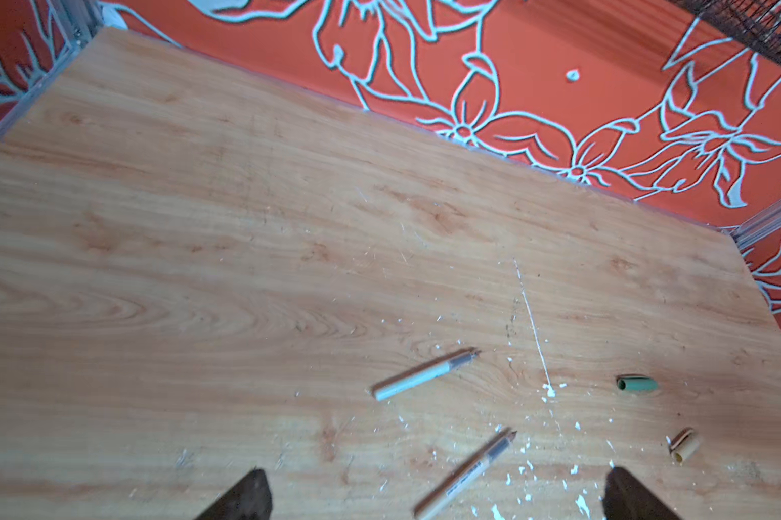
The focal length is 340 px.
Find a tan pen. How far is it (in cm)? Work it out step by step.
Position in the image: (435, 502)
Edge pixels: (416, 519), (515, 431)
Size in the image = √((515 − 416)² + (519 − 431)²) = 132 px
Physical size ≈ 12.2 cm
Distance = focal length × physical size / size in the image = 340 × 12.2 / 132 = 31.4 cm
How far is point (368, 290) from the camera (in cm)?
37.2
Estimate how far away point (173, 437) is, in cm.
25.7
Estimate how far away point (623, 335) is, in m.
0.478
